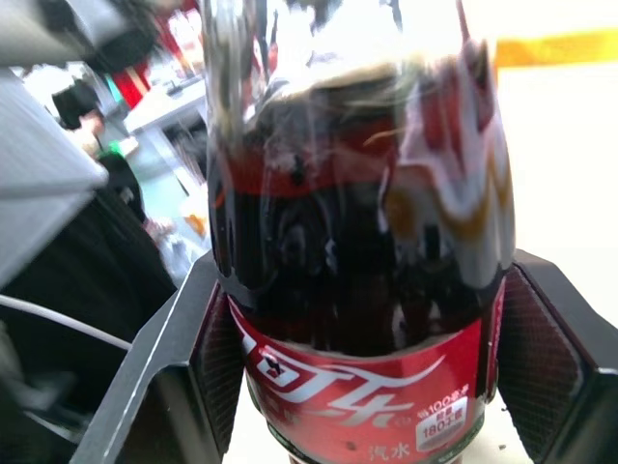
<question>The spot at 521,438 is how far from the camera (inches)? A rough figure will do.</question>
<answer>3 in.</answer>
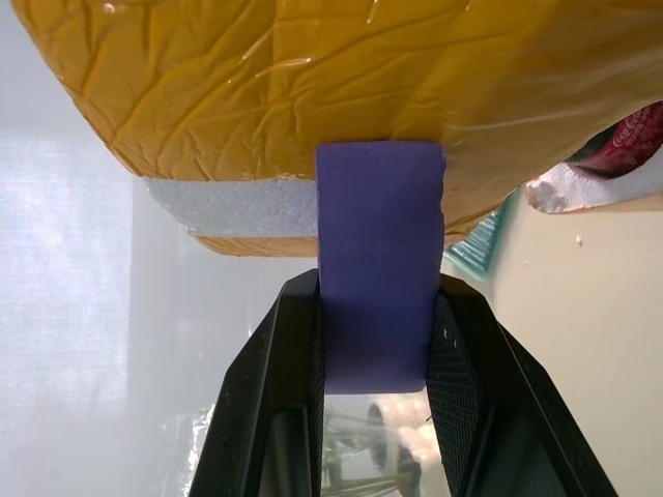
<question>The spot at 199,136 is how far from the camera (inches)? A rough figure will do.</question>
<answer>3 in.</answer>
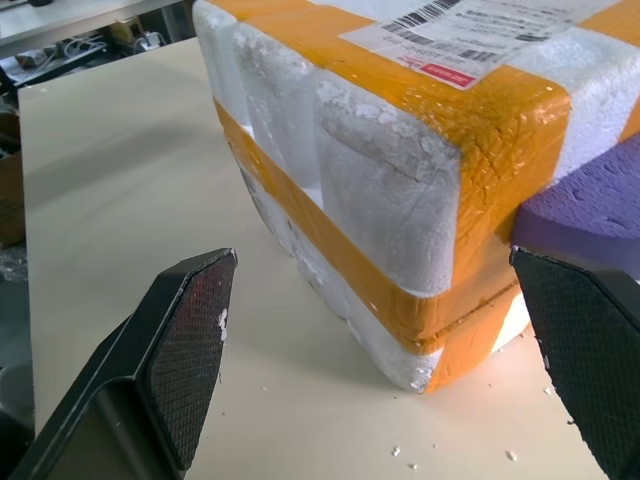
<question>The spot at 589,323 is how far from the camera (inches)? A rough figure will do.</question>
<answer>3 in.</answer>
